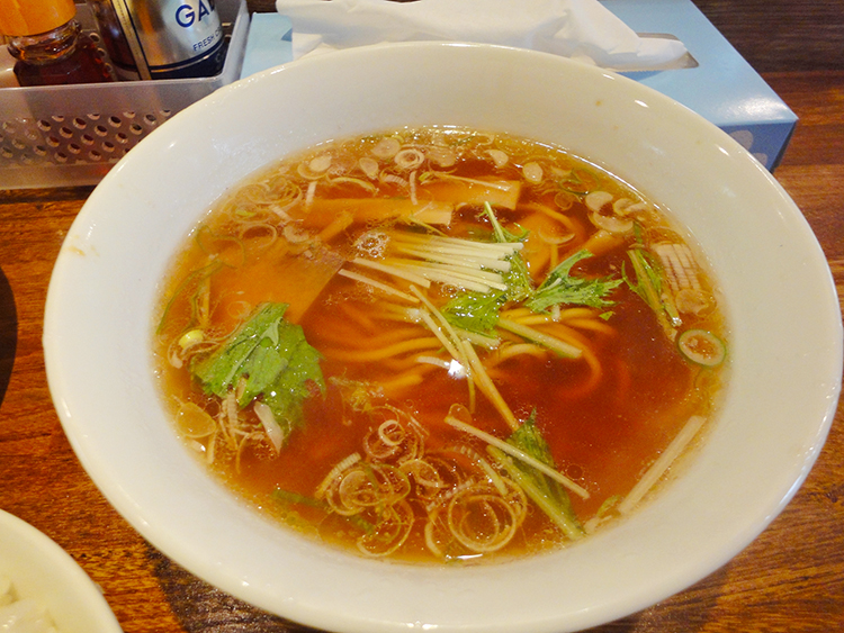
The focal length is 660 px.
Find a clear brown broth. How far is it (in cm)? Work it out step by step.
Location: (542, 386)
Edge pixels: (164, 300), (718, 377)
Size in pixels = √((718 - 164)² + (377 - 300)²) = 559 px
Real size ≈ 16.1 cm
Distance from the camera = focal length × real size / size in pixels = 660 × 16.1 / 559 = 19.0 cm
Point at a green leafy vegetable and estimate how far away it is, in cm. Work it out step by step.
Location: (265, 365)
Edge pixels: (194, 363), (322, 377)
Size in pixels = √((322 - 194)² + (377 - 363)²) = 129 px
Real size ≈ 3.7 cm
Distance from the camera = focal length × real size / size in pixels = 660 × 3.7 / 129 = 18.9 cm
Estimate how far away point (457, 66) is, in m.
0.226
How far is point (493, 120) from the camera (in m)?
0.243
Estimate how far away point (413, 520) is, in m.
0.165
